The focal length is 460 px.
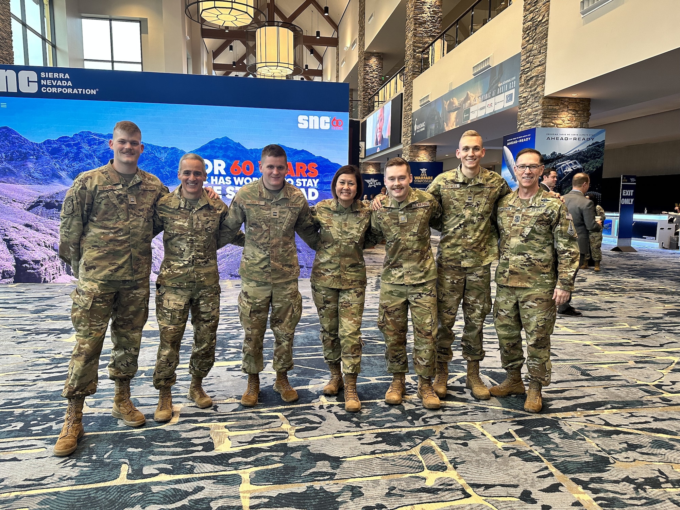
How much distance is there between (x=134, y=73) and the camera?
641 cm

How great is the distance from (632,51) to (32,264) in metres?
9.13

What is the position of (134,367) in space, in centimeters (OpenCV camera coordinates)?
(-122, 67, 271)

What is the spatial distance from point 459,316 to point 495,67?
7.12m

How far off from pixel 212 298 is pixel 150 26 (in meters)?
17.4

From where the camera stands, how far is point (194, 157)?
9.12ft

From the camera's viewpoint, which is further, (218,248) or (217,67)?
(217,67)

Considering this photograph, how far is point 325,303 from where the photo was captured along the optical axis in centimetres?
294

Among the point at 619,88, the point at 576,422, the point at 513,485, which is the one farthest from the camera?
the point at 619,88

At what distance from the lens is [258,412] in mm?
2824

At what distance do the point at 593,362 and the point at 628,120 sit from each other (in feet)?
42.0

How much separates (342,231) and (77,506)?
193 centimetres

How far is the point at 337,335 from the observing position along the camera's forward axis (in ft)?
9.75

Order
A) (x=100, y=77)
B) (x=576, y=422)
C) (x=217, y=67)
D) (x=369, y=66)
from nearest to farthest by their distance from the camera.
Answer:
(x=576, y=422)
(x=100, y=77)
(x=369, y=66)
(x=217, y=67)

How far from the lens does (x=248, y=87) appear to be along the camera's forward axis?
667 centimetres

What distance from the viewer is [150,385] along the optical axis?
10.6 feet

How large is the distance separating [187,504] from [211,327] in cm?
106

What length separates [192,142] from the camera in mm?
6684

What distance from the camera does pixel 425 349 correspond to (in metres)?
2.84

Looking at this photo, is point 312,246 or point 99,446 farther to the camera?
point 312,246

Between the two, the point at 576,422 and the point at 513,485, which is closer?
the point at 513,485

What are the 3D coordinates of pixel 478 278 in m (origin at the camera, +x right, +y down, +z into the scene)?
(0.88, 0.15, 2.90)

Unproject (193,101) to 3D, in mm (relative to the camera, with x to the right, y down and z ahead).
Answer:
(-2108, -2221, 6621)
